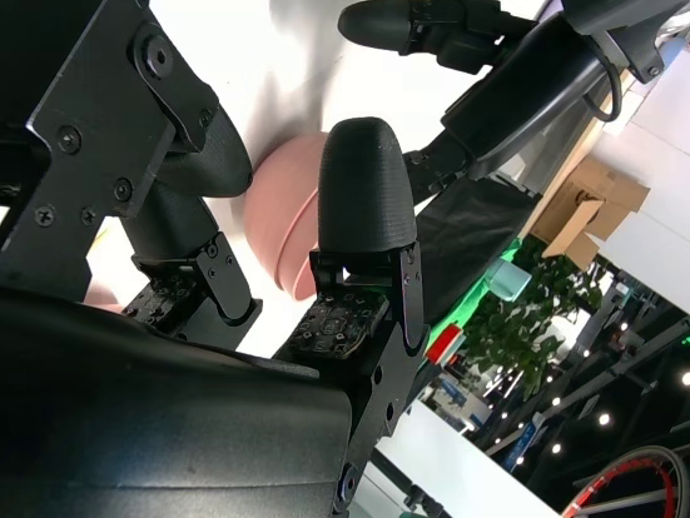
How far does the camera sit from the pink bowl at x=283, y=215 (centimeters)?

32.3 cm

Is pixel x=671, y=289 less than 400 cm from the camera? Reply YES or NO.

YES

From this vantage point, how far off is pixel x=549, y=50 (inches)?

9.6 in

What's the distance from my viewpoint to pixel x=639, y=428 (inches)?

170.2 in

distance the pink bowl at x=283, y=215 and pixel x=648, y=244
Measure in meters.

2.241 m

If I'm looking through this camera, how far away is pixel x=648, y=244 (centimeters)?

209.8 cm

